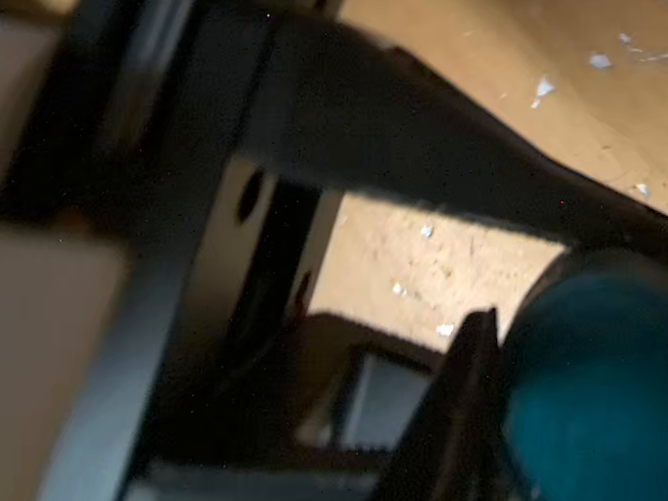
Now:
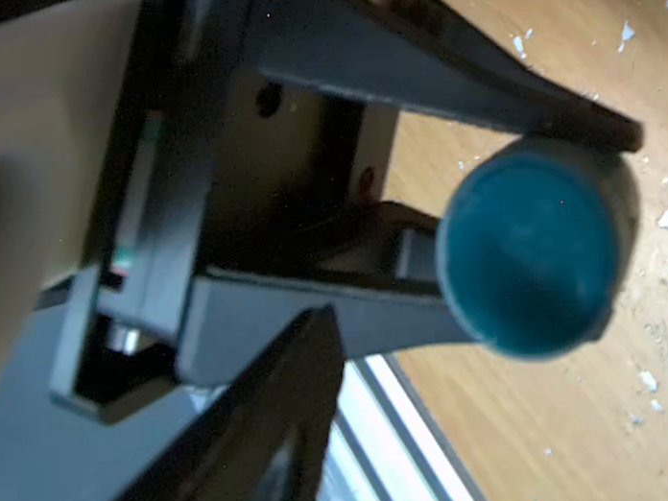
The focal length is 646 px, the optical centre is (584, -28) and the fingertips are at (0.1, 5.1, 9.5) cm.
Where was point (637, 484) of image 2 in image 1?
out of view
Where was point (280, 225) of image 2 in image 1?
[214, 374]
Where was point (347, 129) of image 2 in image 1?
[297, 217]
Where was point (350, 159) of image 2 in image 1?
[296, 262]
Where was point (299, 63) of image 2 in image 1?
[315, 151]
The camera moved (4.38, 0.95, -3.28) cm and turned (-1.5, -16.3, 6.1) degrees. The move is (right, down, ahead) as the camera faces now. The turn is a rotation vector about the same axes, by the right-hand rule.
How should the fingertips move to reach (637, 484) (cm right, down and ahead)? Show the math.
Match in image 1: out of view, so can't triangulate
Depth: about 26.6 cm
Right of the camera: about 2.2 cm
Down from the camera: about 19.7 cm
From the fingertips = (right, down, depth) - fingertips = (2.2, 19.7, 26.6) - (0.1, 5.1, 9.5) = (2.1, 14.6, 17.1) cm
Between the fingers? no
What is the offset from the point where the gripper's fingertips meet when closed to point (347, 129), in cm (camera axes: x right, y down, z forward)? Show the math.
Match in image 1: (297, 217)
Lens distortion: small
Corrected for the turn = (297, 217) rotated by (1.5, 16.3, -6.1) degrees = (522, 198)
Shift in x = 522 - 347 = 175 px
Pixels from centre = 522 - 584 = -62 px
Depth = (focal length * move right - pixels from centre * move ahead) / shift = (646 * 4.38 - (-62) * (-3.28)) / 175 = (2829.48 - 203.36) / 175 = 2626.12 / 175 = 15.0 cm
Right of the camera: about -5.5 cm
Down from the camera: about 3.4 cm
From the fingertips = (right, down, depth) - fingertips = (-5.5, 3.4, 15.0) - (0.1, 5.1, 9.5) = (-5.6, -1.7, 5.5) cm
Between the fingers? no
